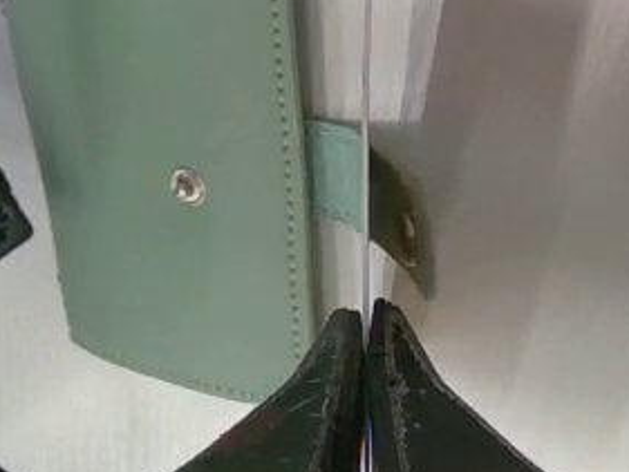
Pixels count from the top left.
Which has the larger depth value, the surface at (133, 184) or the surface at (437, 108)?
surface at (133, 184)

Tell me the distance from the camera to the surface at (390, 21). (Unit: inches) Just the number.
6.5

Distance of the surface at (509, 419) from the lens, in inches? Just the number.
7.1

